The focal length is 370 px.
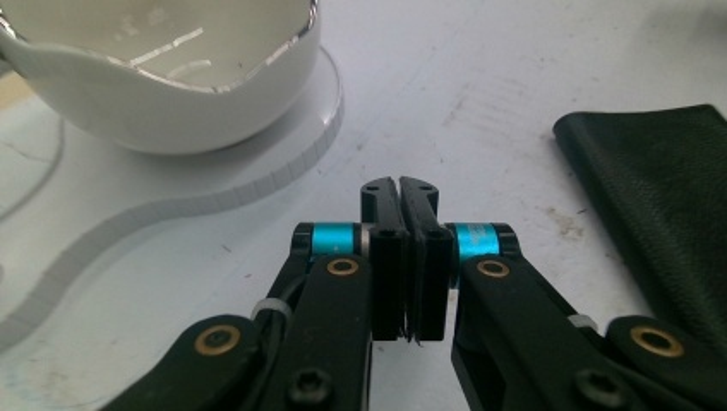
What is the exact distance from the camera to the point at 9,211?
0.603ft

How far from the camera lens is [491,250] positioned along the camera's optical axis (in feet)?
0.286

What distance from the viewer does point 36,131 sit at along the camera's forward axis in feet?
0.741

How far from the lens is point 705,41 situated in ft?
0.959

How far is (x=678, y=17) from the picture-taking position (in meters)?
0.312

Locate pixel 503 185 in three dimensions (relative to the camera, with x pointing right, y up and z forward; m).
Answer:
(0.078, 0.011, 0.208)

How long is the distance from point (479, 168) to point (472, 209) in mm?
30

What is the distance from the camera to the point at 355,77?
263 mm

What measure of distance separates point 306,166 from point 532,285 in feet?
0.524

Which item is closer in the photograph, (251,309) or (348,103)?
(251,309)

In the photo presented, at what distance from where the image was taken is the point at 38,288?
0.161m

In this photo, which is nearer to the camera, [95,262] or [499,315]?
[499,315]

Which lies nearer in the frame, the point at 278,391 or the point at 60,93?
the point at 278,391

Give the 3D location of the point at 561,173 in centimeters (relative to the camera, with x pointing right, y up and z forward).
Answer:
(11.4, 1.8, 21.3)

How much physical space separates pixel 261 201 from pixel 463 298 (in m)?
0.148

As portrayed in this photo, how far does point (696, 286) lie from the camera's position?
0.156m

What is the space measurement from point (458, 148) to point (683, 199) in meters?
0.113

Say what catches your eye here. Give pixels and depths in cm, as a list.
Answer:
- white bowl (162, 77): 13.7 cm
- round white coaster (287, 158): 20.2 cm
- black leather wallet (659, 206): 17.9 cm
